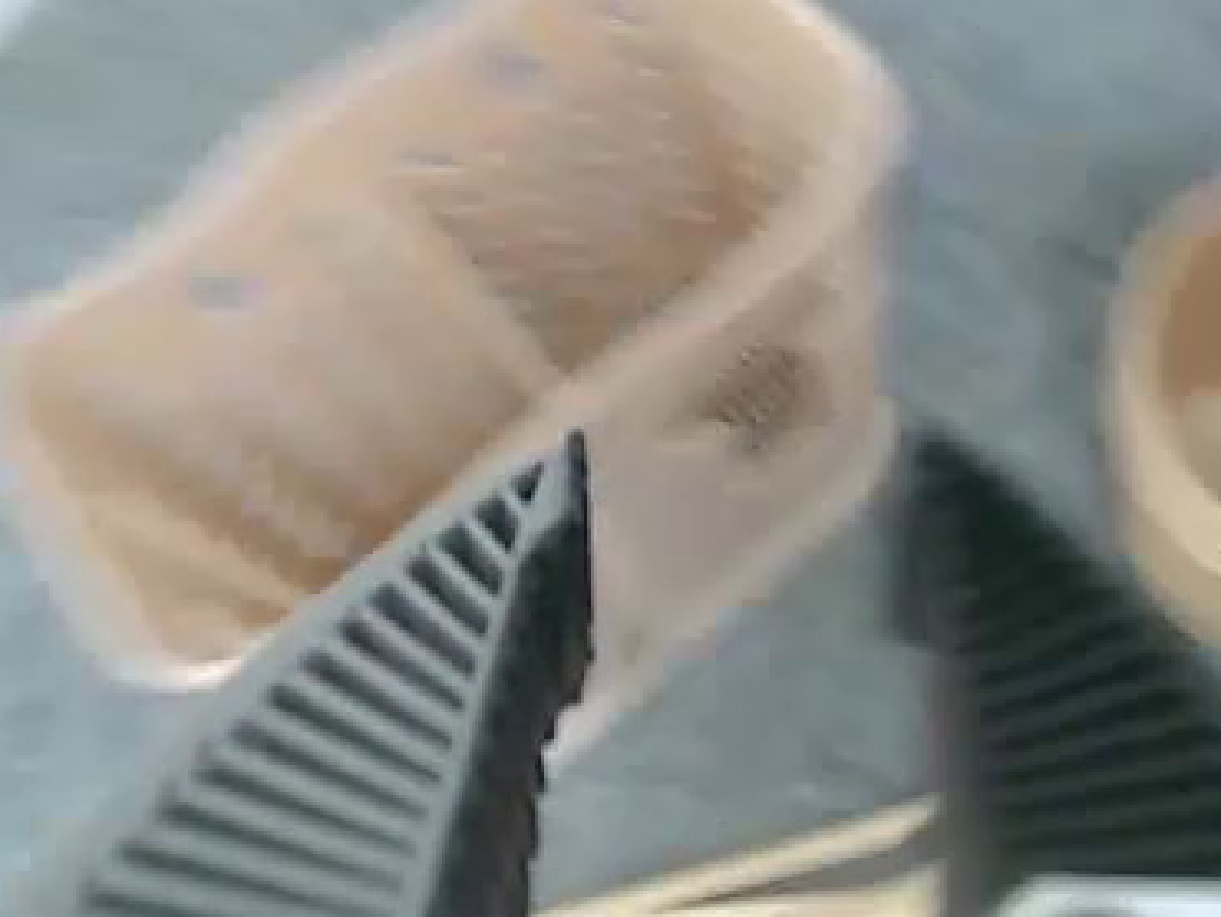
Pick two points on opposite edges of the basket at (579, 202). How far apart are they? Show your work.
True size ≈ 14.6 cm
Edge pixels: (112, 664), (879, 70)
Size in the image = √((879 − 112)² + (664 − 70)²) = 970 px
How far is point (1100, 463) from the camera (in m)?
0.369
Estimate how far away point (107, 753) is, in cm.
37.1
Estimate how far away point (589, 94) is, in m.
0.297
